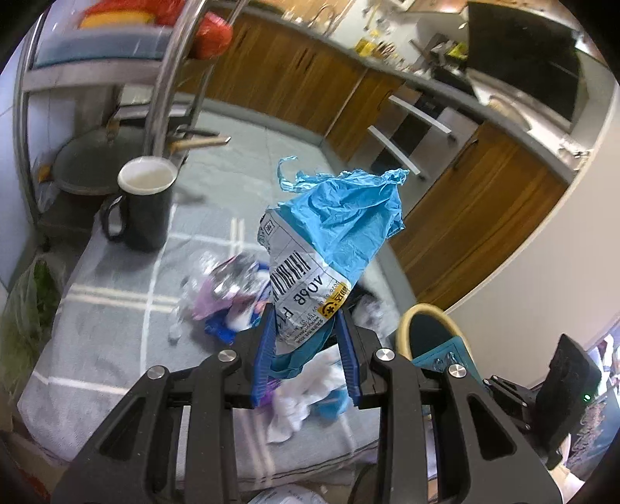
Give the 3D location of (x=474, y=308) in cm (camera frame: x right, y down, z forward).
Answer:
(42.2, 13.4, 48.2)

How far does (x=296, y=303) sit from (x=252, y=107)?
1638 millimetres

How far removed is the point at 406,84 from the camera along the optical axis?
913 mm

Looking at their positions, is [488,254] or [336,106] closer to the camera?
[488,254]

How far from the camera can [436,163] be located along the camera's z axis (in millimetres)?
757

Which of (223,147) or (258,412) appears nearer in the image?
(258,412)

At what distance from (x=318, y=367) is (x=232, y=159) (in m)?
1.036

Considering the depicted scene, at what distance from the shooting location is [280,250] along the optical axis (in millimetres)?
115

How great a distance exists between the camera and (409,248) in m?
0.840

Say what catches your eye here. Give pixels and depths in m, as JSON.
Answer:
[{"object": "black mug", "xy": [142, 205], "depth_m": 0.232}, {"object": "blue plastic mailer bag", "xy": [341, 229], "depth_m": 0.113}, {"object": "metal rack", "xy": [162, 78], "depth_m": 0.213}, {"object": "grey checked cloth", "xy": [108, 317], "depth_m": 0.207}]

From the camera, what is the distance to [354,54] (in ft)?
3.720

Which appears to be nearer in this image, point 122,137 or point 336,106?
point 122,137

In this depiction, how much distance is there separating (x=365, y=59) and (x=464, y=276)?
147.6 cm

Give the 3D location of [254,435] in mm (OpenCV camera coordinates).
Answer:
(-59, 203, 207)

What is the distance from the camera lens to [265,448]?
0.200 metres

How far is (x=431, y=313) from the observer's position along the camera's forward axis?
479mm

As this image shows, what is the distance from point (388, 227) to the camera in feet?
0.411

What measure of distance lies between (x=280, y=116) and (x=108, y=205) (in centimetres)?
153.4
